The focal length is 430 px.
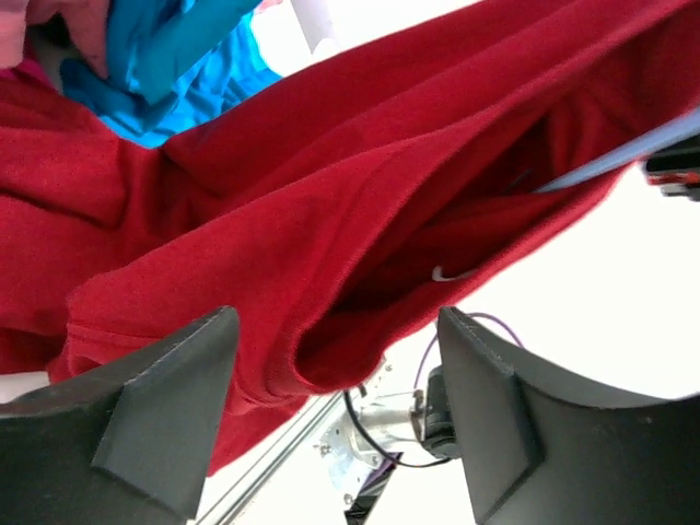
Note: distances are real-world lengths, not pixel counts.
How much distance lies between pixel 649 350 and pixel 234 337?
683 mm

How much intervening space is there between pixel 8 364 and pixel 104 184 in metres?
0.12

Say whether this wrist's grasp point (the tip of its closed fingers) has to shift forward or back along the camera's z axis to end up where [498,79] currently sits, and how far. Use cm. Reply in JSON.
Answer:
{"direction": "forward", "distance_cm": 2.9}

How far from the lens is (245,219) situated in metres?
0.17

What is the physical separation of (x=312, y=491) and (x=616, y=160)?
38.5cm

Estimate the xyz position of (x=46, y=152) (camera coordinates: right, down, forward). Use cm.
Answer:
(-18.4, -6.9, 25.4)

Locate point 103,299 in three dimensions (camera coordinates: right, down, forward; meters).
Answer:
(-0.101, 0.013, 0.172)

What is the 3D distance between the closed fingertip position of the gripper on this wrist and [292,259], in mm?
28

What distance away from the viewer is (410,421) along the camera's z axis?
457 millimetres

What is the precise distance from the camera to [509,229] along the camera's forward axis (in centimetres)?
17.9

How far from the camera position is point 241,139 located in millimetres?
253

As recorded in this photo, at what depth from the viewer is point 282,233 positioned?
164mm

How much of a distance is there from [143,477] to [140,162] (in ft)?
0.85

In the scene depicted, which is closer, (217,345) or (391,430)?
(217,345)

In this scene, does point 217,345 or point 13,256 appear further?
point 13,256

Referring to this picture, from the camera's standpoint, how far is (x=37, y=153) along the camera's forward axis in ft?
0.82

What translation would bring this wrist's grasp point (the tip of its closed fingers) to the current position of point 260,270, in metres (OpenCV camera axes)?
(-0.029, -0.015, 0.014)

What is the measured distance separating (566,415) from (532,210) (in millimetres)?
130

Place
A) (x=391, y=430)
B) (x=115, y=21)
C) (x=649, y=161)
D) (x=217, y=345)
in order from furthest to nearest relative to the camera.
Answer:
(x=391, y=430) > (x=115, y=21) > (x=649, y=161) > (x=217, y=345)

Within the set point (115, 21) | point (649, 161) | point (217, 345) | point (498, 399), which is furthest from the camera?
point (115, 21)

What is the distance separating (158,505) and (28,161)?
0.24m

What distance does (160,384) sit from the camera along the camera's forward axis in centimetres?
9.2

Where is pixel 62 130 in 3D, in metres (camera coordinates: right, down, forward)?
(-0.188, -0.089, 0.273)

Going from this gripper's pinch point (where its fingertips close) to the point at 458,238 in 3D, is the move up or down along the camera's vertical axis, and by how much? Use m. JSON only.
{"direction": "up", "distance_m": 0.029}

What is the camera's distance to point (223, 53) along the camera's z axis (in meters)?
0.43

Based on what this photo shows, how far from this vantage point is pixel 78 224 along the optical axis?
27.4 cm

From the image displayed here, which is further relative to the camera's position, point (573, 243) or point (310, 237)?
point (573, 243)
